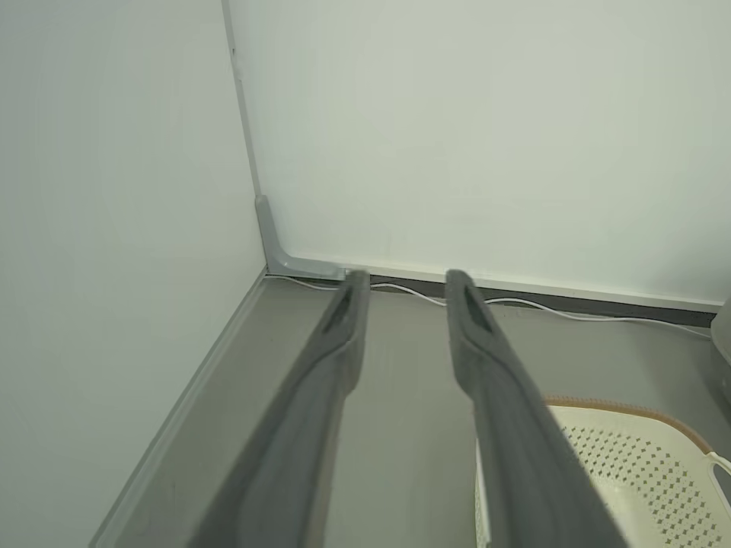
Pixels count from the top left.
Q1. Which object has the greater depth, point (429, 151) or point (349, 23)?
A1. That would be point (429, 151).

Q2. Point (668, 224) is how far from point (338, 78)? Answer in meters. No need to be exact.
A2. The distance is about 0.63m.

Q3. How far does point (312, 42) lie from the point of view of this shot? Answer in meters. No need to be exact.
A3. Roughly 0.55m from the viewpoint.

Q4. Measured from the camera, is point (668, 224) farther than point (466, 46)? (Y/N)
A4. Y

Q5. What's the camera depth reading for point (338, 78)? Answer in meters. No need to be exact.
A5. Approximately 0.57m.

